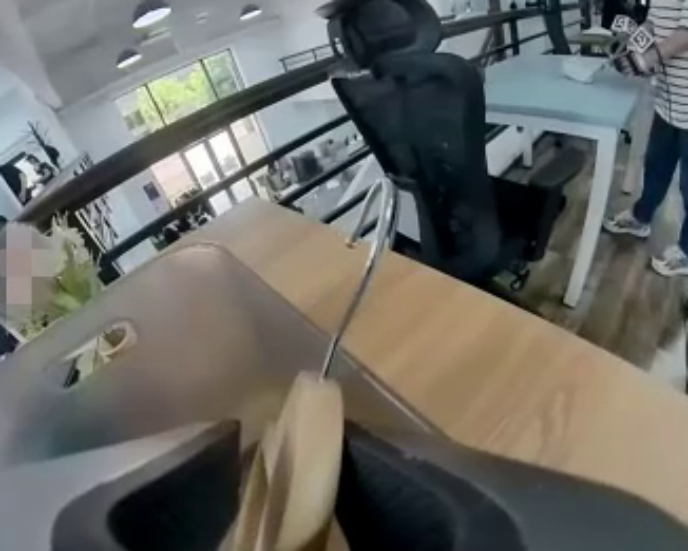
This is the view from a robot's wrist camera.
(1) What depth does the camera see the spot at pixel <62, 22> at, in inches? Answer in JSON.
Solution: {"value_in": 114.5}
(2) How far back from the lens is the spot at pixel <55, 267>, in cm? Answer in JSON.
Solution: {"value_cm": 24.0}
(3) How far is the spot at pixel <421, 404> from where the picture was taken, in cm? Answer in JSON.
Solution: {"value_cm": 31.5}
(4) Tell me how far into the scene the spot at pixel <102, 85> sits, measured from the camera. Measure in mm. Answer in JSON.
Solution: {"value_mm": 4616}
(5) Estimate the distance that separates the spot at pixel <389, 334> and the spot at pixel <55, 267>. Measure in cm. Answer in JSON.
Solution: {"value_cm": 38.6}
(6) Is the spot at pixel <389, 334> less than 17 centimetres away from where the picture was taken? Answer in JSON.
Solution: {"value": false}
